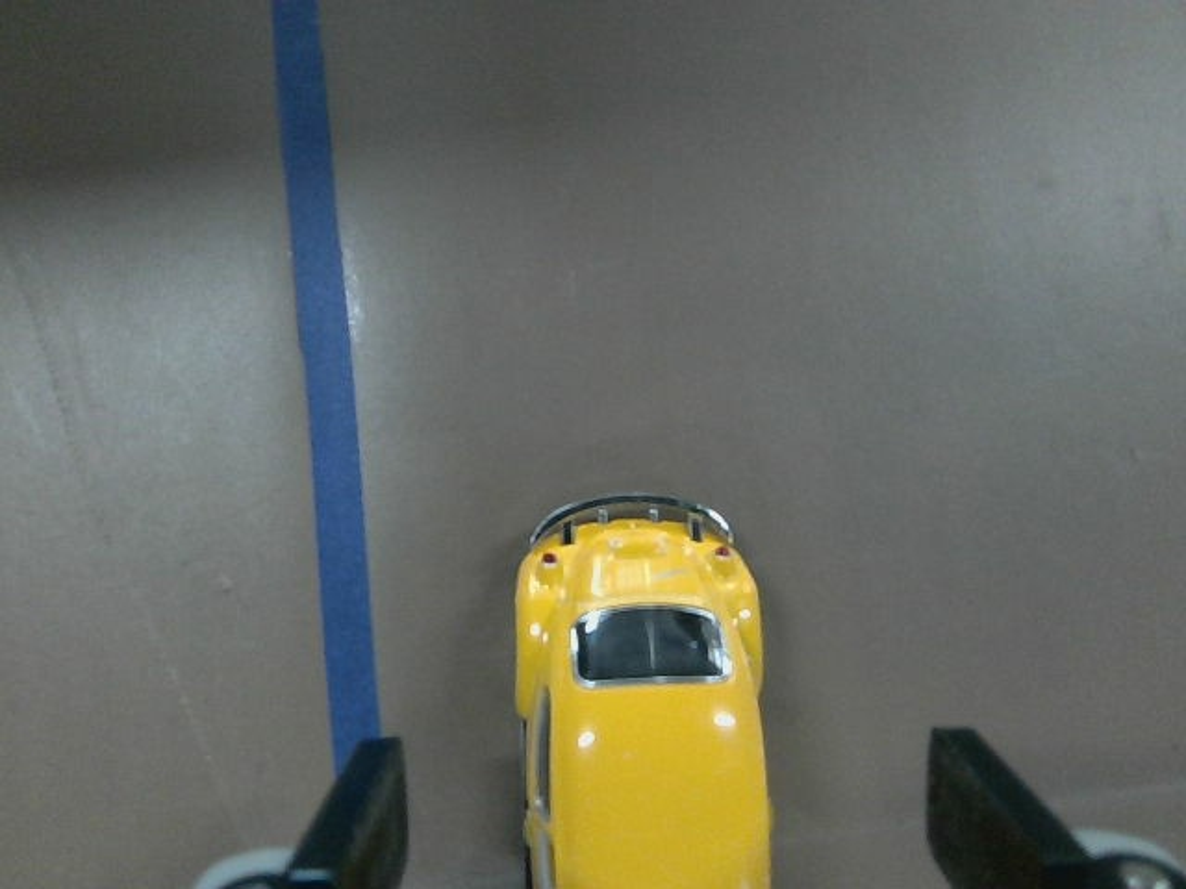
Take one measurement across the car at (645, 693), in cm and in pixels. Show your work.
True size ≈ 4.6 cm
Edge pixels: (515, 701), (760, 687)
Size in pixels = √((760 - 515)² + (701 - 687)²) = 245 px
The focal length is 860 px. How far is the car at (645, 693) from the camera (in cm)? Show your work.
Depth = focal length × true size / size in pixels = 860 × 4.6 / 245 = 16.1 cm
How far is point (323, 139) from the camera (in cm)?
19.0
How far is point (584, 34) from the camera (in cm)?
19.8
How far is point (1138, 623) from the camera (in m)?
0.191
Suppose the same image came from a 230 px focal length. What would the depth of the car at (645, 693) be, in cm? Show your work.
Depth = focal length × true size / size in pixels = 230 × 4.6 / 245 = 4.3 cm
